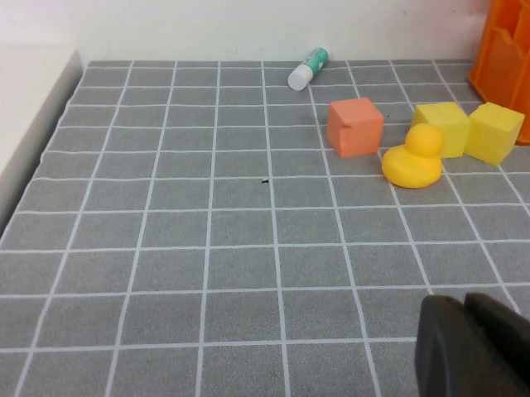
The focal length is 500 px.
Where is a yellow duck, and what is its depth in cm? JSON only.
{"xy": [411, 165], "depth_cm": 40.1}
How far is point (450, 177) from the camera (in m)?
0.423
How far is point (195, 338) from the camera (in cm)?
30.8
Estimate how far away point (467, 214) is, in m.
0.389
